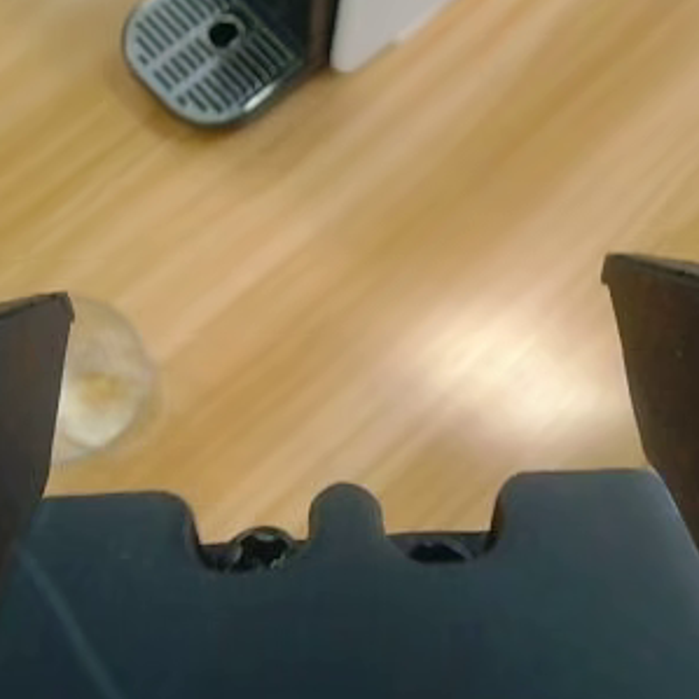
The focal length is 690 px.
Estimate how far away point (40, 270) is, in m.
0.370
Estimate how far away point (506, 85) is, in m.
0.419
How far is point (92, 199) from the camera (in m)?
0.380
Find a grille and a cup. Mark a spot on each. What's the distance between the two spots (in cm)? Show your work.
Grille: pixel (206, 40), depth ≈ 37.6 cm
Cup: pixel (101, 377), depth ≈ 36.5 cm
Difference in the image plane ≈ 19.0 cm
Depth difference = 37.6 - 36.5 = 1.1 cm
Distance = √(difference in the image plane² + depth difference²) = √(19.0² + 1.1²) = 19.0 cm
